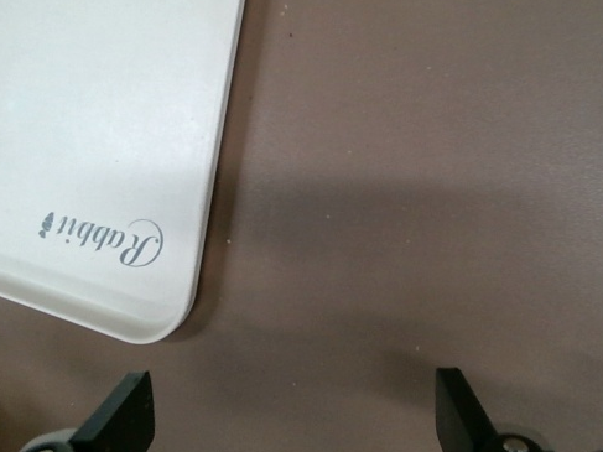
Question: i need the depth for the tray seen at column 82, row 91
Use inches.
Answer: approximately 10.8in

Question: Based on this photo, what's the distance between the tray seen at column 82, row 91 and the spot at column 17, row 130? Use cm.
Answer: approximately 5.4cm

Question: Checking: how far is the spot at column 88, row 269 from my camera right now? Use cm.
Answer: approximately 27.9cm

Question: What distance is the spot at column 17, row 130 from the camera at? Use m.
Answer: approximately 0.295m

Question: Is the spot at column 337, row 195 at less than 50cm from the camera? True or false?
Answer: true

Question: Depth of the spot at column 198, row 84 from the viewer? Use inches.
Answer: approximately 9.7in

